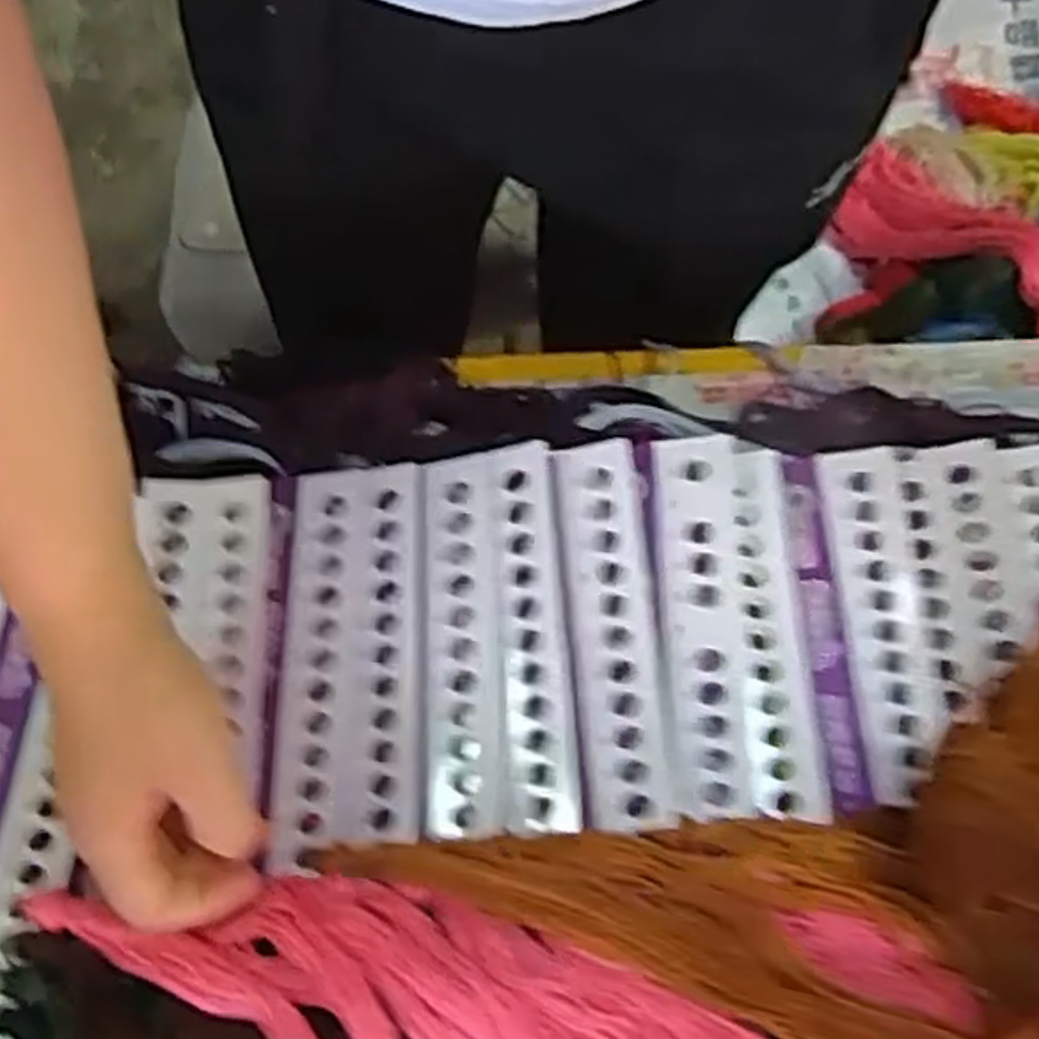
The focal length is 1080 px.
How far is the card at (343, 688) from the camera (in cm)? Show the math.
Endpoints: (346, 471), (346, 842)
Actual size ≈ 15.6 cm
Apparent size = 842 - 471 = 371 px
Distance from the camera = focal length · actual size / apparent size = 1080 · 15.6 / 371 = 45.4 cm
